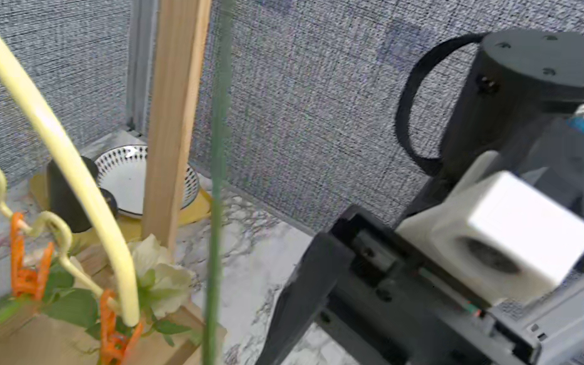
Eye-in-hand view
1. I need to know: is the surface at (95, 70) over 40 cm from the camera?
Yep.
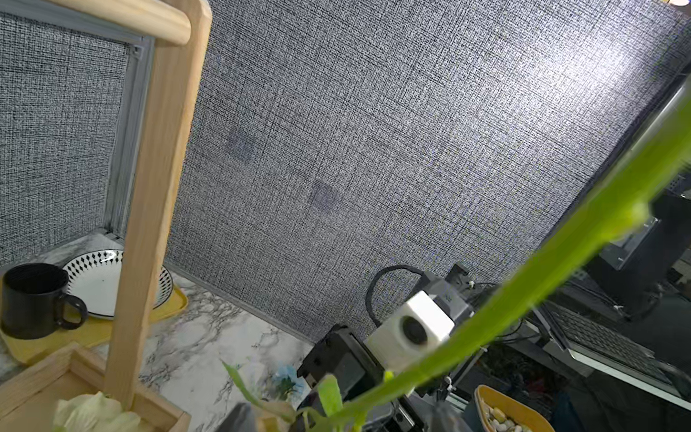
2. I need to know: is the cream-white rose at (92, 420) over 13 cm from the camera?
Yep.
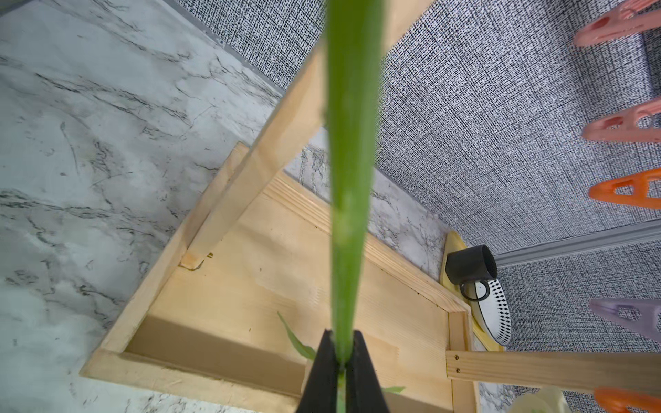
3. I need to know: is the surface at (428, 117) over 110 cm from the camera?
Nope.
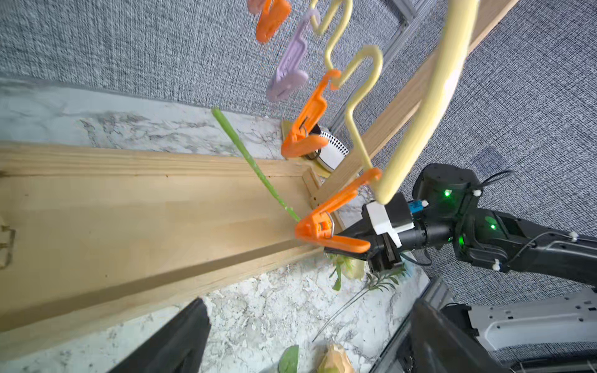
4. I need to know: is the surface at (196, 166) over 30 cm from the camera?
Yep.
